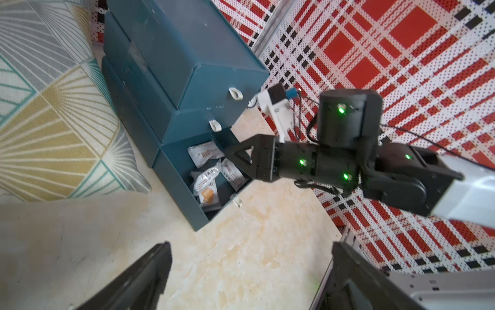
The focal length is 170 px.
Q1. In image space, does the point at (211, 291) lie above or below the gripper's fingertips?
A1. Below.

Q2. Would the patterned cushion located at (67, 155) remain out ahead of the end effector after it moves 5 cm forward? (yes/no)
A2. Yes.

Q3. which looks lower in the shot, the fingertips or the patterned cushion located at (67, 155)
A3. The fingertips.

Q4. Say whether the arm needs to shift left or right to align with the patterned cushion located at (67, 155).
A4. Left.

